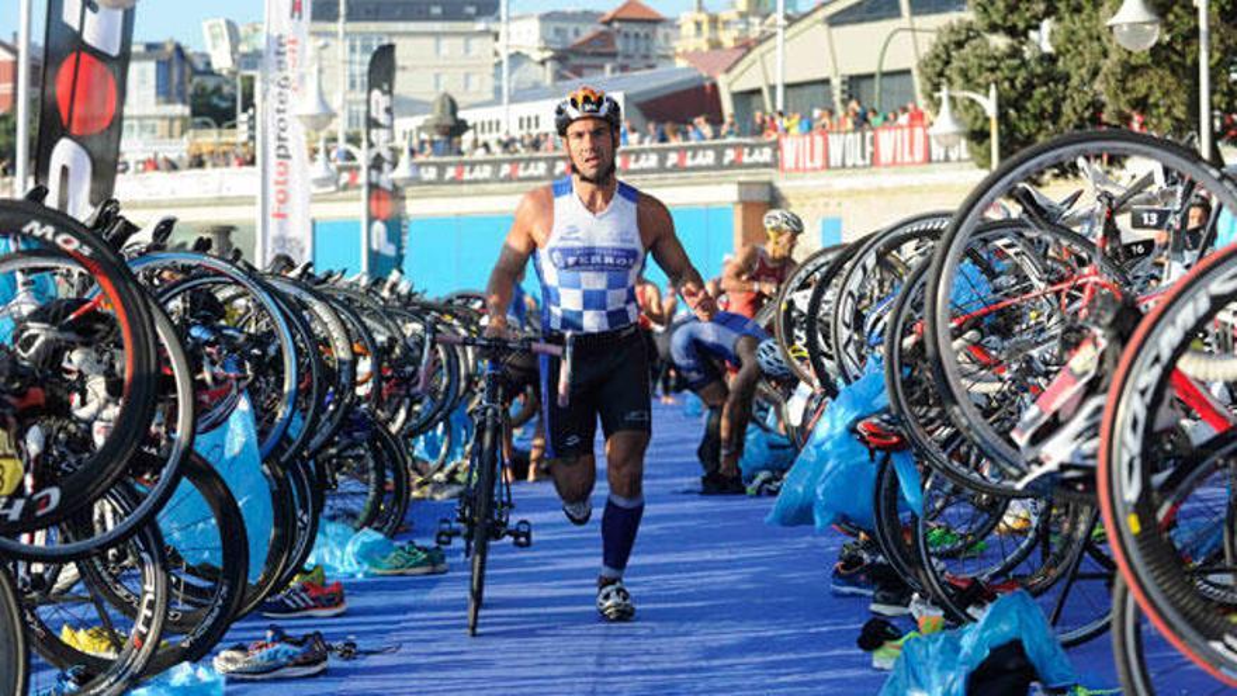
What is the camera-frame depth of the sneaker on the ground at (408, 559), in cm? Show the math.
Opposite edges: (369, 566), (447, 564)
Real size across the view ≈ 36.0 cm
Size in pixels = √((447 - 369)² + (566 - 564)²) = 78 px
Focal length ≈ 2350 px
Depth = focal length × real size / size in pixels = 2350 × 36.0 / 78 = 1084.6 cm
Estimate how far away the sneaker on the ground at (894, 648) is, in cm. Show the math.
Opposite edges: (872, 667), (918, 633)
Real size across the view ≈ 19.3 cm
Size in pixels = √((918 - 872)² + (667 - 633)²) = 57 px
Depth = focal length × real size / size in pixels = 2350 × 19.3 / 57 = 795.7 cm
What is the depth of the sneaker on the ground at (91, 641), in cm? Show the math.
Opposite edges: (60, 630), (121, 647)
Real size across the view ≈ 19.6 cm
Size in pixels = √((121 - 60)² + (647 - 630)²) = 63 px
Depth = focal length × real size / size in pixels = 2350 × 19.6 / 63 = 731.1 cm
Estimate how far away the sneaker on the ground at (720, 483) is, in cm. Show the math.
Opposite edges: (700, 487), (745, 487)
Real size across the view ≈ 30.4 cm
Size in pixels = 745 - 700 = 45 px
Depth = focal length × real size / size in pixels = 2350 × 30.4 / 45 = 1587.6 cm
